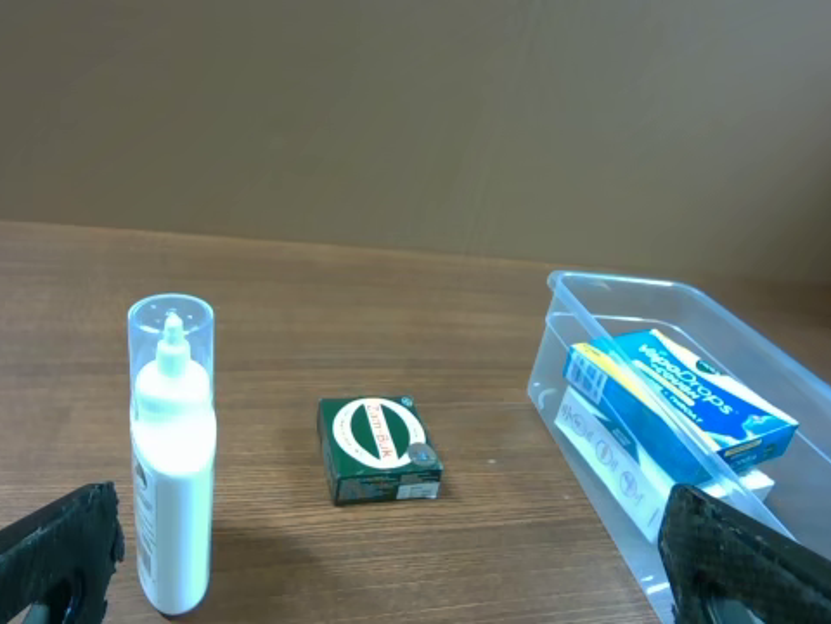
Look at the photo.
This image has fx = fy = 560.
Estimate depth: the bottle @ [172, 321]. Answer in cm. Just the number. 20.1
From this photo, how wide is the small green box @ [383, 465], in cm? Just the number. 6.3
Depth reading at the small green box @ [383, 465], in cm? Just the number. 31.4
